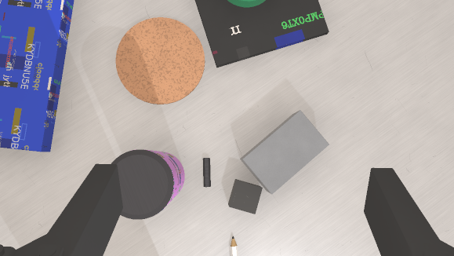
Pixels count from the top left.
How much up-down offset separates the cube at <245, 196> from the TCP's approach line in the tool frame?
down by 6.2 inches

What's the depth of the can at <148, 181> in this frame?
12.5 inches

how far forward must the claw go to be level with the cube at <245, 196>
8.2 inches

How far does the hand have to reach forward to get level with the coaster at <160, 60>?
11.7 inches

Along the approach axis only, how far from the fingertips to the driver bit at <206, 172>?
9.3 inches

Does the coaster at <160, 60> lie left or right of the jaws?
left

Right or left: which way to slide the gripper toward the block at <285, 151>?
right

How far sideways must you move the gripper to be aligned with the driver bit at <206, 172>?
left by 1.6 inches

